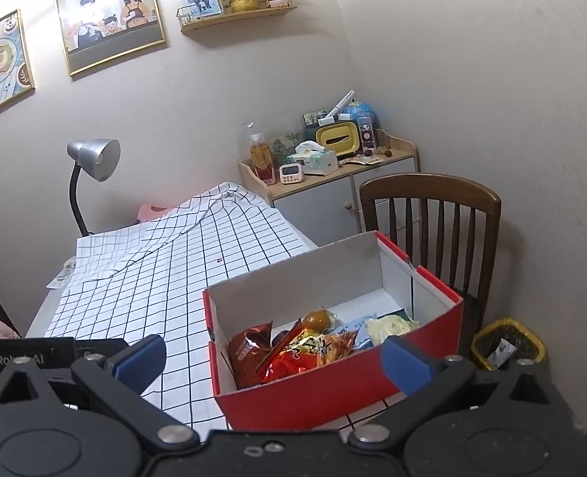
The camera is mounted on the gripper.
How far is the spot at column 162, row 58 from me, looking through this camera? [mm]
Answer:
~1071 millimeters.
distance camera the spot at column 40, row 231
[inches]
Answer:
~43 inches.
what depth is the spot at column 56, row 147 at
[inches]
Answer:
~40 inches.
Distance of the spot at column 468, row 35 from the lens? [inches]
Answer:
~29 inches.
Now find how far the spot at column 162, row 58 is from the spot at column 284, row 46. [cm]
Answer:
~49 centimeters.
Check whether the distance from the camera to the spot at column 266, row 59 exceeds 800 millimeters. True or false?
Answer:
True.
